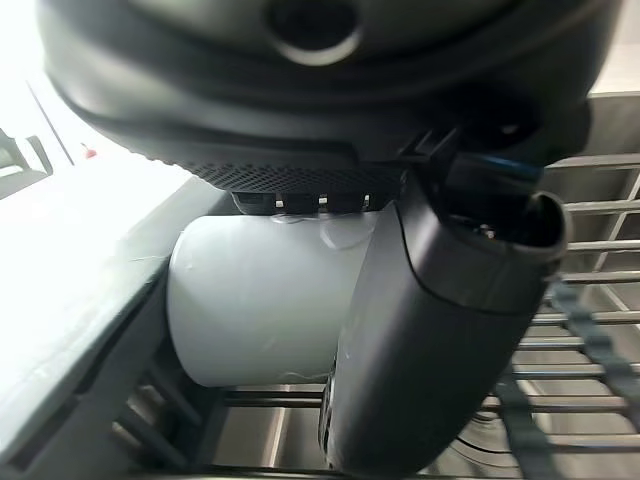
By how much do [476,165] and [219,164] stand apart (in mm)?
51

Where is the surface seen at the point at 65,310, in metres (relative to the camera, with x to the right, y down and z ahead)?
(-0.079, 0.017, 0.089)

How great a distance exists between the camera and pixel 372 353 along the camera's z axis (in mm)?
67

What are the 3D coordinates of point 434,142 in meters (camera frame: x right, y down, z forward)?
(0.018, -0.019, 0.054)

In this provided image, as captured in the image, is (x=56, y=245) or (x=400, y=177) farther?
(x=56, y=245)

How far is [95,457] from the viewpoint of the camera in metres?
0.079

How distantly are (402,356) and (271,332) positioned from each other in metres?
0.049

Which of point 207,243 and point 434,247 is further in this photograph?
point 207,243

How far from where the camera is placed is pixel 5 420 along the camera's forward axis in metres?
0.064

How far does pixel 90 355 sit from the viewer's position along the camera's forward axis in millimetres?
77

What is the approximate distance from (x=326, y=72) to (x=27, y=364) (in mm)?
98

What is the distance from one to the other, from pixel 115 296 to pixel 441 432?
0.098 metres

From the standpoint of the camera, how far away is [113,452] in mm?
84

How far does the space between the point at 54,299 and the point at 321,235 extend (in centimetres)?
8.6

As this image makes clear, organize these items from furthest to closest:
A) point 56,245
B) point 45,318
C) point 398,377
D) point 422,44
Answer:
point 56,245, point 45,318, point 398,377, point 422,44

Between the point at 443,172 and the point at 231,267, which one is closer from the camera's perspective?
the point at 443,172

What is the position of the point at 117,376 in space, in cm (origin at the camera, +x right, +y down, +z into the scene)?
(-6.0, 3.4, 8.4)

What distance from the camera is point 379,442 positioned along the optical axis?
0.078 metres

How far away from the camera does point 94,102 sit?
0.163ft

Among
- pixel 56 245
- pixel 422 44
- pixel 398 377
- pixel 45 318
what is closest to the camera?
pixel 422 44

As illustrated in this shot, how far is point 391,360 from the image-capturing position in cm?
6.3

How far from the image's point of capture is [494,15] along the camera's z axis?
0.038 metres

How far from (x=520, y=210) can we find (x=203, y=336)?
0.096 metres
